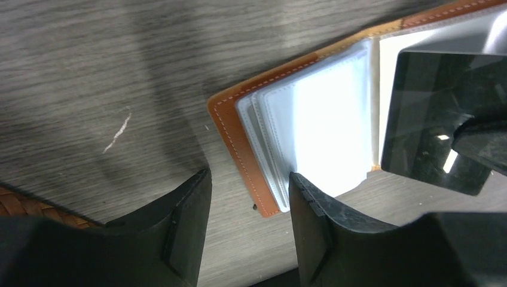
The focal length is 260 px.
Relative to the gripper, the thin credit card at pixel <436, 119> is on the right.
The estimated depth of the thin credit card at pixel <436, 119> from the camera is 14 cm.
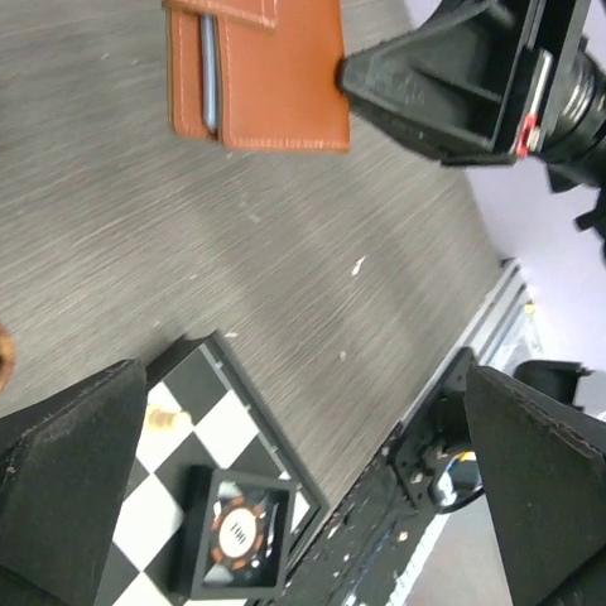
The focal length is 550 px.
Relative to the gripper, the card holder at pixel <265, 78> is on the left.
The estimated depth of the card holder at pixel <265, 78> from the camera is 20 cm.
